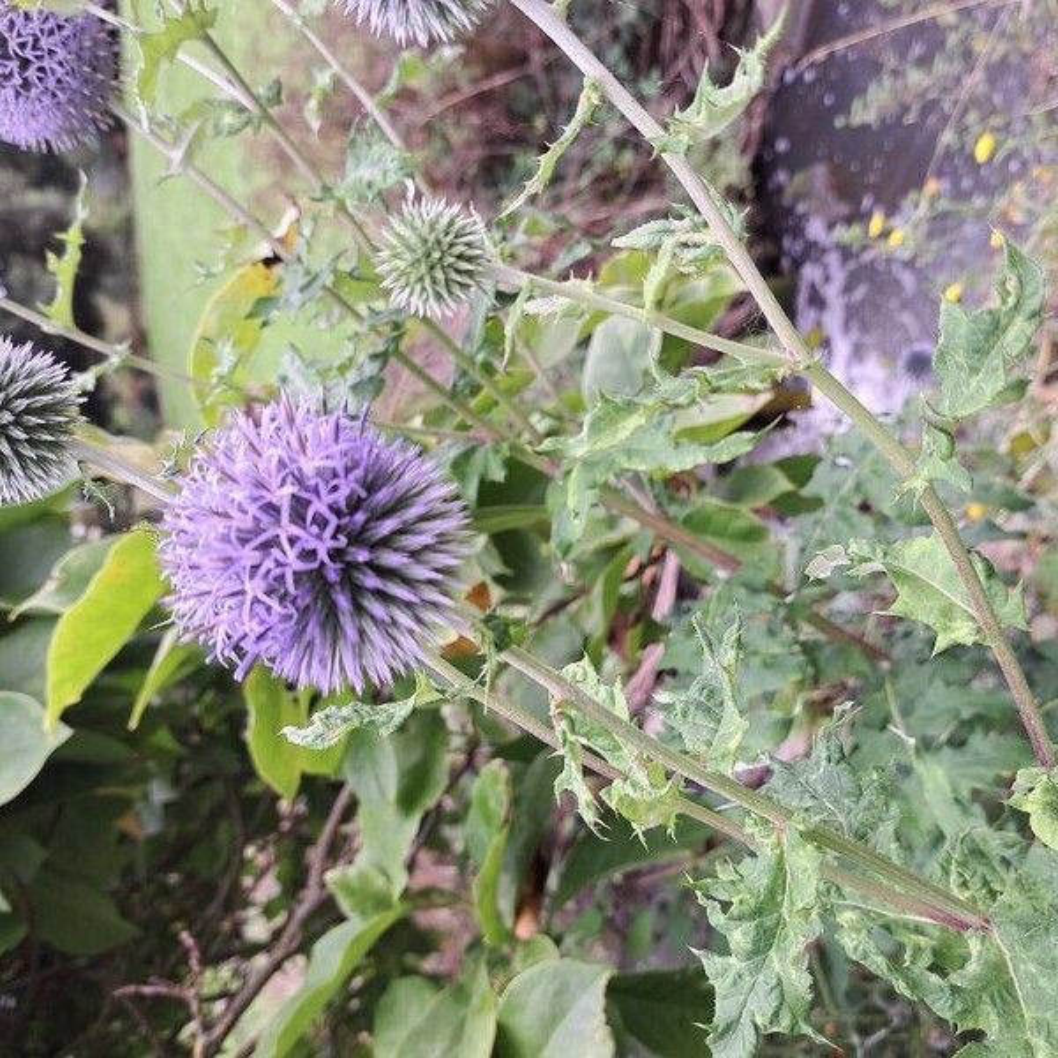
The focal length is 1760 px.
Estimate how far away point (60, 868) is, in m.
0.543
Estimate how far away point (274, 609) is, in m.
0.299
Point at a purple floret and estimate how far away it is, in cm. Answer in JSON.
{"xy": [314, 547], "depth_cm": 30.1}
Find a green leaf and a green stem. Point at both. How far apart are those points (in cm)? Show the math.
Green leaf: at (762, 946), depth ~ 28.6 cm
Green stem: at (538, 730), depth ~ 29.9 cm
Gap in the image plane ~ 4.9 cm
Depth gap = 29.9 - 28.6 = 1.3 cm
Distance = sqrt(gap in the image plane**2 + depth gap**2) = sqrt(4.9**2 + 1.3**2) = 5.1 cm
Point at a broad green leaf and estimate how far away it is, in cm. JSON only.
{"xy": [103, 619], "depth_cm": 42.9}
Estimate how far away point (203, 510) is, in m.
0.306
